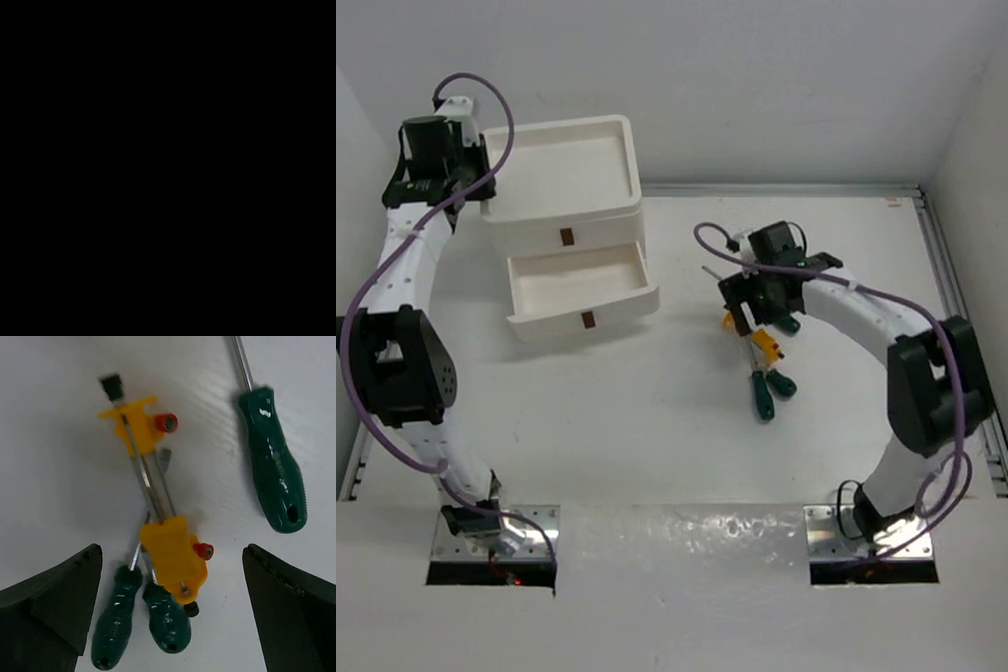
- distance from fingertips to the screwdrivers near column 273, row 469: 8 cm
